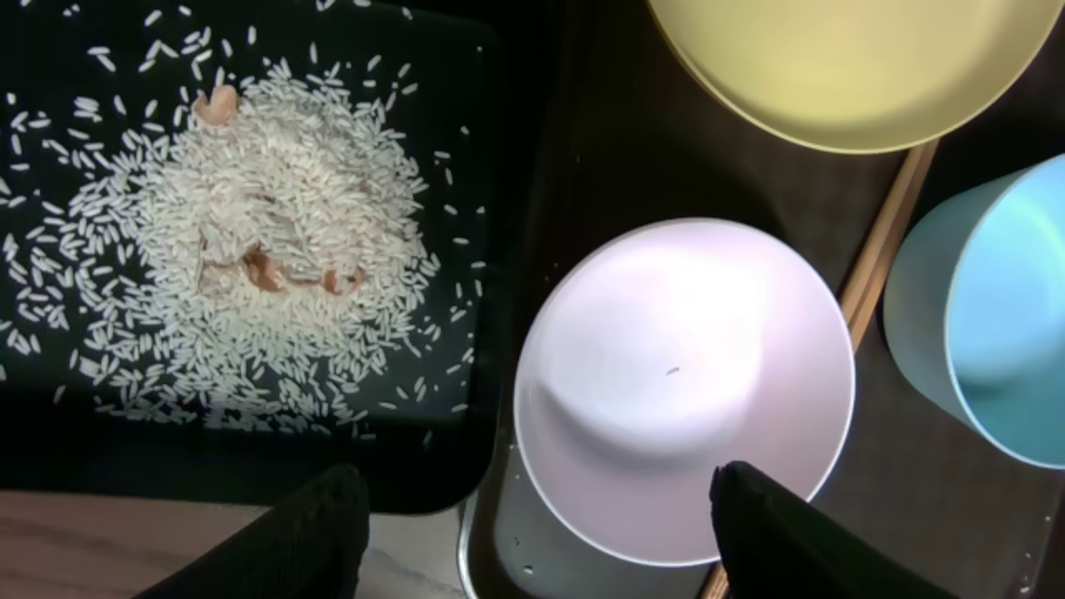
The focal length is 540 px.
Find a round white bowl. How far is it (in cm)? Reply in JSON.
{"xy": [686, 366], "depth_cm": 22.6}
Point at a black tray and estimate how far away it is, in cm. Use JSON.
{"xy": [87, 451], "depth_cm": 18.7}
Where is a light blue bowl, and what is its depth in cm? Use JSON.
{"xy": [974, 293], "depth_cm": 24.2}
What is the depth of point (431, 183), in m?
0.207
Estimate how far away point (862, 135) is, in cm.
21.9
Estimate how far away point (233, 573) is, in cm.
6.3
